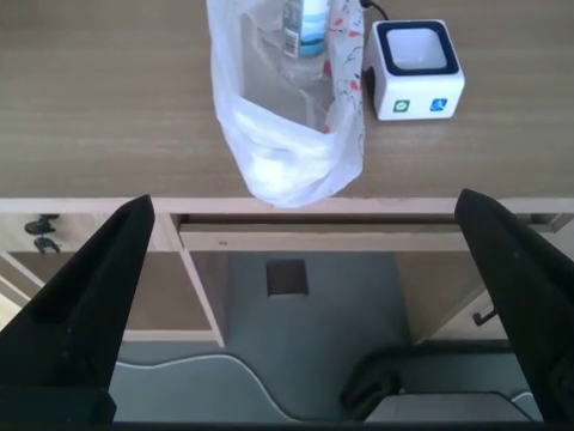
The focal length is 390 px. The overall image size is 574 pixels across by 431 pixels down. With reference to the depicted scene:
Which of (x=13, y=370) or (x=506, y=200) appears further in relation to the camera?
(x=506, y=200)

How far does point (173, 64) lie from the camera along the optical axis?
21.12 inches

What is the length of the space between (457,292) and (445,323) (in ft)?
0.425

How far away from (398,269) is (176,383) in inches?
27.05

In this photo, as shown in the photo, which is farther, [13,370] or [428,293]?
[428,293]

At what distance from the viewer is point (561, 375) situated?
0.086 m

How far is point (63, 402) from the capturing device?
0.062m

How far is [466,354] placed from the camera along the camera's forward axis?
103.4 cm

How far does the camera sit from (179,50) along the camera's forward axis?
553 mm

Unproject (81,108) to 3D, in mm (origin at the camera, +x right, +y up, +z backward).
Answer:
(-259, 135, -478)

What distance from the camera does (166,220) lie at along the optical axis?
1.549 ft

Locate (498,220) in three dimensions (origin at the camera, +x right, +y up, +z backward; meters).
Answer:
(0.058, -0.002, -0.111)

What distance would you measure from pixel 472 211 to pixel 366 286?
1.036 meters

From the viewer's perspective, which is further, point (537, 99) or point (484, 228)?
point (537, 99)

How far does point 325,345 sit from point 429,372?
10.60 inches

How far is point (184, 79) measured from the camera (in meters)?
0.518

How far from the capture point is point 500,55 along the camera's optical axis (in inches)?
23.12
